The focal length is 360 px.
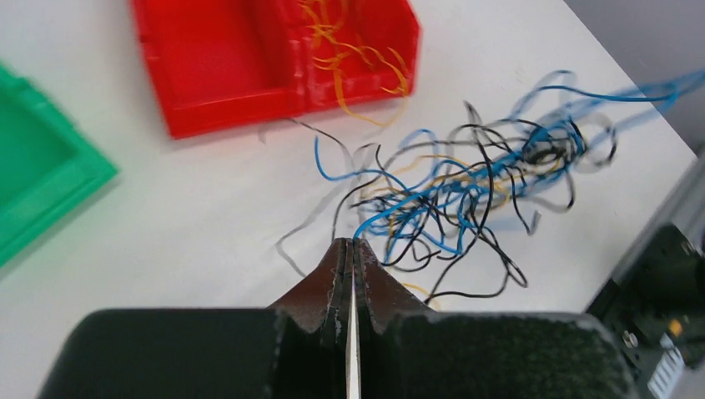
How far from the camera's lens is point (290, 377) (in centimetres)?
3.5

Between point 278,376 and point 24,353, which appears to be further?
point 24,353

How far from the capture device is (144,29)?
26.8cm

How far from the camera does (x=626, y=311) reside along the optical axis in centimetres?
40.1

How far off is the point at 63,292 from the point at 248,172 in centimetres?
16.9

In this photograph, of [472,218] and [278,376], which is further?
[472,218]

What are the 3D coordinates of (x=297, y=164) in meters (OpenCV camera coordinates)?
(-0.053, -0.034, 0.355)

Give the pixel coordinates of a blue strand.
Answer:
[391, 218]

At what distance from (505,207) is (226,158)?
0.986 ft

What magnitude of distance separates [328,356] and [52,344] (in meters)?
0.317

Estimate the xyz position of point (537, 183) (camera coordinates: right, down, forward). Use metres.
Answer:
(0.221, -0.019, 0.426)

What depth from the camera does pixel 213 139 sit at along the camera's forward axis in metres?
0.340

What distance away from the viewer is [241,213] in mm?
327

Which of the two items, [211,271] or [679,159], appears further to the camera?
[679,159]

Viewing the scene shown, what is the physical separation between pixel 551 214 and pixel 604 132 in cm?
16.8

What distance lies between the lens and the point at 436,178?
391 millimetres

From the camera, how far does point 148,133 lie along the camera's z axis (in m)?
0.326

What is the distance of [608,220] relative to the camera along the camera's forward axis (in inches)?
17.31
